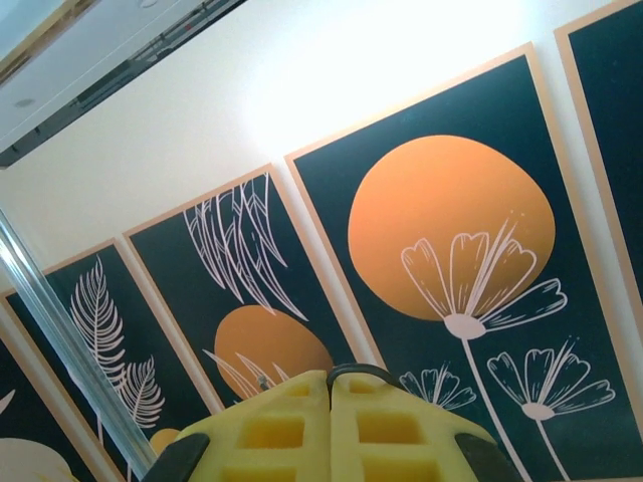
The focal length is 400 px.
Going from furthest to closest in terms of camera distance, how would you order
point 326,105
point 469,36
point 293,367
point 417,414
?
1. point 293,367
2. point 326,105
3. point 469,36
4. point 417,414

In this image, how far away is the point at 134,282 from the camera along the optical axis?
735 millimetres

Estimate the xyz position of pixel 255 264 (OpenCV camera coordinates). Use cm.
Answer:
(-10.5, 3.1, 64.0)

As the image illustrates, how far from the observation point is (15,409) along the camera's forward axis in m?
0.72

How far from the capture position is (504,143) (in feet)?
1.55

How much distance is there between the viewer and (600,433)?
0.56 meters

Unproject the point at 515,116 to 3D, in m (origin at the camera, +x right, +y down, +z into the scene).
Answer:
(0.227, -0.150, 0.459)

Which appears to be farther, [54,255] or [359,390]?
[54,255]

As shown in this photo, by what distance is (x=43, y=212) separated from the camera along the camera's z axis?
74.4 centimetres

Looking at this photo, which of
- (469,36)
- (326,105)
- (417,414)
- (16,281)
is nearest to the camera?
(417,414)

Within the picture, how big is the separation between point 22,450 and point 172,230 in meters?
0.50

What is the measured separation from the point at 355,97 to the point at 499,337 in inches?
15.18

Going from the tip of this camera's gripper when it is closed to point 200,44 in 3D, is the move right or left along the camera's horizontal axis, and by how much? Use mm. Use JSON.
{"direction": "left", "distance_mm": 169}

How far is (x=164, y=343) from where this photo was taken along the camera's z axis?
766mm

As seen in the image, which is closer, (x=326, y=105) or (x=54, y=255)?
(x=326, y=105)

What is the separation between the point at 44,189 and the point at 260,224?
0.44 metres

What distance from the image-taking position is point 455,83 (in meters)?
0.47

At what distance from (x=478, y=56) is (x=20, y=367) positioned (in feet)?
3.05

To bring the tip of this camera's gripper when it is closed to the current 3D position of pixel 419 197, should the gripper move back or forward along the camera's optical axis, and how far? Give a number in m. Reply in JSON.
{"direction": "forward", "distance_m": 0.432}

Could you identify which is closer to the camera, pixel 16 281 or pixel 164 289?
pixel 164 289

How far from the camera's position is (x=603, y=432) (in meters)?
0.56

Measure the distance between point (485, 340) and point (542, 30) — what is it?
39.5 centimetres

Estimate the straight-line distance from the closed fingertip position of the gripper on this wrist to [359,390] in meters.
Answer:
0.01

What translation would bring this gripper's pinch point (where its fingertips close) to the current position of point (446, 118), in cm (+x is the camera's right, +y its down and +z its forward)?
(15.1, -18.9, 39.0)

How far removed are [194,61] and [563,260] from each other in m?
0.56

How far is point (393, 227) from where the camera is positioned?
1.803ft

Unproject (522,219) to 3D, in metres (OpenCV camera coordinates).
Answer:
(0.253, -0.032, 0.496)
